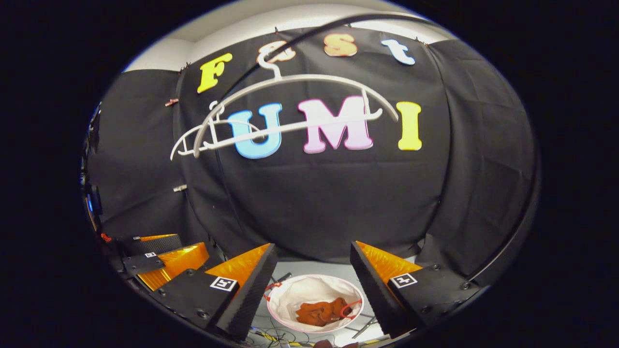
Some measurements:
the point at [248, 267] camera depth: 98 mm
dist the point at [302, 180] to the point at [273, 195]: 189 mm
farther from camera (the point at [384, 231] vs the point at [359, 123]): The point at [384, 231]
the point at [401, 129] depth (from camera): 687 mm
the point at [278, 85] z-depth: 662 mm
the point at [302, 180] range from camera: 796 mm
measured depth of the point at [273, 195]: 829 mm
